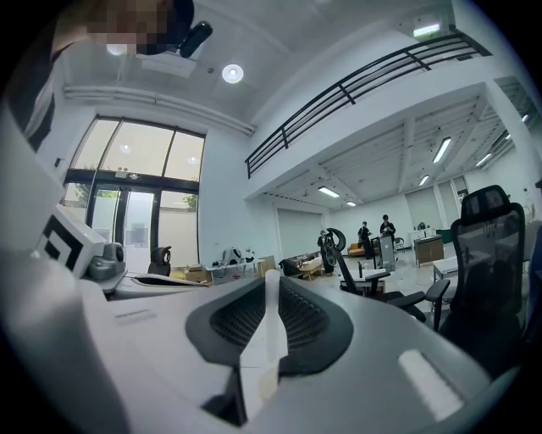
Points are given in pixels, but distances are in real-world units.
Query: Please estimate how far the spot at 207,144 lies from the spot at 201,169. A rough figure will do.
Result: The distance is about 83 centimeters.
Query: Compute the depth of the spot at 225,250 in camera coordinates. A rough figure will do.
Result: Around 242 centimeters.
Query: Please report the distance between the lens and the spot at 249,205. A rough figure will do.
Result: Looks like 350 centimeters.
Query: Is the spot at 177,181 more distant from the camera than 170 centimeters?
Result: yes
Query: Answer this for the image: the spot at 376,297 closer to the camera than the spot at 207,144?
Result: yes
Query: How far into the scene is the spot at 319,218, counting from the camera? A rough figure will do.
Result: I'd say 582 centimeters.
